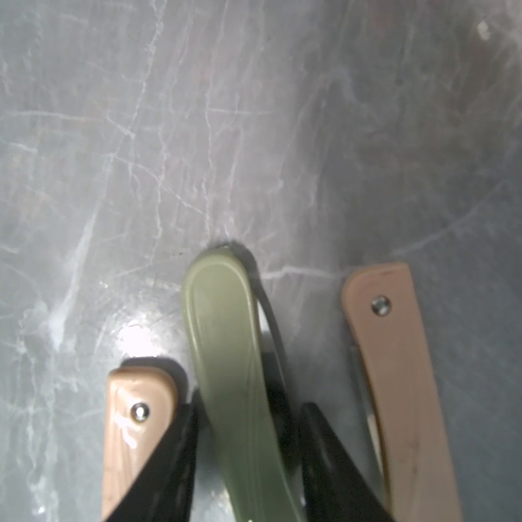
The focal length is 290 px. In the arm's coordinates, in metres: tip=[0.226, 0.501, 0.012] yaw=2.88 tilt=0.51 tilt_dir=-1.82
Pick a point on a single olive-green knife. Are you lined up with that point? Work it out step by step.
Single olive-green knife: pixel (229, 360)
Spot straight below the gripper: (240, 421)
Error right in the picture ≈ -0.003 m
Error up in the picture ≈ 0.021 m
Picture right, in the arm's axes = (cos(yaw), sin(yaw)) = (cos(2.88), sin(2.88)) = (-0.966, 0.259)
Picture up, in the arm's axes = (-sin(yaw), cos(yaw)) = (-0.259, -0.966)
Move = error right * picture right + error up * picture up = -0.003 * (-0.966, 0.259) + 0.021 * (-0.259, -0.966) = (-0.003, -0.021) m
New position = tip + move = (0.226, 0.501) + (-0.003, -0.021) = (0.223, 0.480) m
Length of the move = sqrt((-0.003)^2 + (-0.021)^2) = 0.021 m
Lined up (within 0.02 m)? 0.021 >= 0.02, so no
